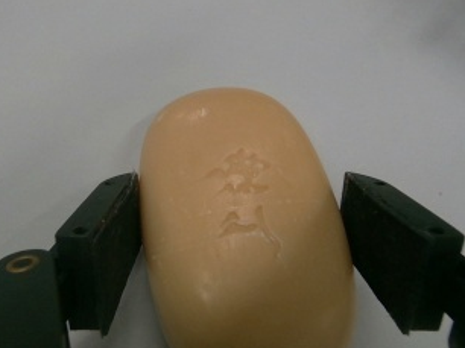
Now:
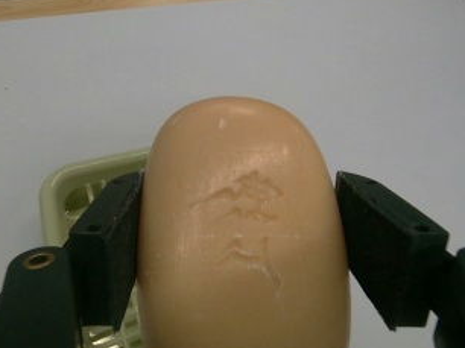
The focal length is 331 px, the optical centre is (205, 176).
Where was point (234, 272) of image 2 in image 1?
moved
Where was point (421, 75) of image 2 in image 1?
out of view
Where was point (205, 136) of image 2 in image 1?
moved
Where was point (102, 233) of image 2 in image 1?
on the gripper
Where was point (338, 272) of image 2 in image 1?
on the gripper
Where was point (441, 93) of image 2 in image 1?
out of view
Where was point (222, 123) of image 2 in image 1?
moved
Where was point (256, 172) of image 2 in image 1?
moved
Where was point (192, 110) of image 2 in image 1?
moved
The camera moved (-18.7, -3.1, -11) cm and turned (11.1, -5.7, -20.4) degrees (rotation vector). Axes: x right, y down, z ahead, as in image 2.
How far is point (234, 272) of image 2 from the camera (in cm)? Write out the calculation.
In image 1: it moved, so can't triangulate
Depth: about 7.4 cm
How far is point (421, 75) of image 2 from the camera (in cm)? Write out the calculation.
In image 1: out of view, so can't triangulate
Depth: about 33.7 cm
